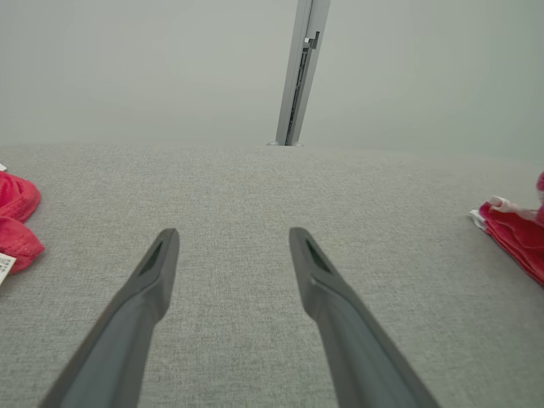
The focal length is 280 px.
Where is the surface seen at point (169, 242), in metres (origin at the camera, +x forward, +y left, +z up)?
(0.093, 0.035, -0.013)

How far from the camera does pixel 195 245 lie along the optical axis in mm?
215

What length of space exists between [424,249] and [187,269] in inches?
7.65

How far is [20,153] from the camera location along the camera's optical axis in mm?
322

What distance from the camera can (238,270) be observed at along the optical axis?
20.2cm

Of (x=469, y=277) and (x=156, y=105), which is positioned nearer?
(x=469, y=277)

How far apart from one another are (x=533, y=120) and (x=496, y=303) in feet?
3.233

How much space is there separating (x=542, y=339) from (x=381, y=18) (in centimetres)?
67.4

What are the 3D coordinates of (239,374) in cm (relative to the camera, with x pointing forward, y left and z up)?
(14.9, 1.8, -9.0)

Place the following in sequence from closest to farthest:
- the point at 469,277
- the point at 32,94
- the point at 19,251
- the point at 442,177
the point at 19,251 → the point at 469,277 → the point at 442,177 → the point at 32,94

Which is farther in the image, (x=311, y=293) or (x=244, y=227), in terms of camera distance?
(x=244, y=227)

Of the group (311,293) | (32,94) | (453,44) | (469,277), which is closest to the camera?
(311,293)

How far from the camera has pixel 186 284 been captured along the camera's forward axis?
0.607 feet

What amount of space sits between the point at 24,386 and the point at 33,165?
0.269 meters

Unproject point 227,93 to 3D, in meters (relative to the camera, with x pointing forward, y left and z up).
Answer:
(0.671, 0.110, 0.269)

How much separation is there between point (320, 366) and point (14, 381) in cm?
15.9

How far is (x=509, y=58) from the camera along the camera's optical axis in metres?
0.760

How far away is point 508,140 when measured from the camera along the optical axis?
934 millimetres

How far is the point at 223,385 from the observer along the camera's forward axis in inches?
5.66

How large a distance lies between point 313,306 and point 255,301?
110 millimetres

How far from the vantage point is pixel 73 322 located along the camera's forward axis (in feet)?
0.499

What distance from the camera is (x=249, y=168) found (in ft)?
1.116

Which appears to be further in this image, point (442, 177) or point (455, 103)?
point (455, 103)
